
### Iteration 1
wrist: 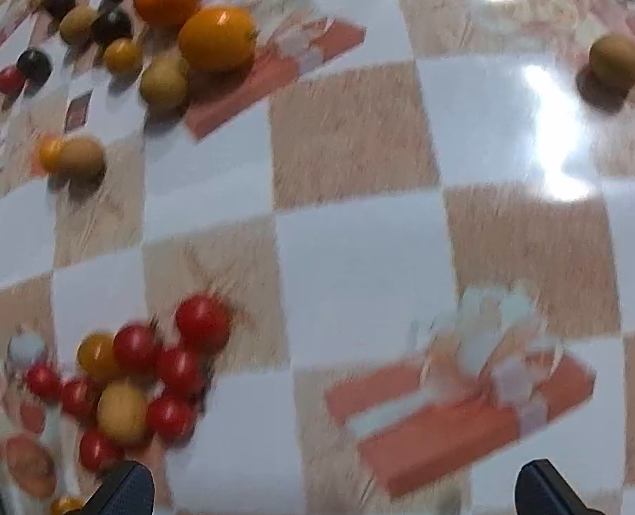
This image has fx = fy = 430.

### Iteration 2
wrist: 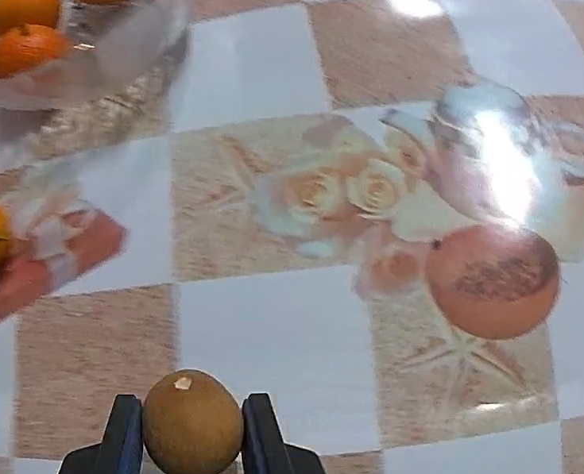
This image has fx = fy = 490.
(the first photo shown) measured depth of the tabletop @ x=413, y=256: 0.161 m
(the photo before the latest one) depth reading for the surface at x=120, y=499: 0.082 m
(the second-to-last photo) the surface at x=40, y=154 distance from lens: 0.200 m
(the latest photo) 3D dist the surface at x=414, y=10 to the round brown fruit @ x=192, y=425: 0.205 m
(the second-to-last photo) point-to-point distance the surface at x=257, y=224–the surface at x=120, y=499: 0.121 m
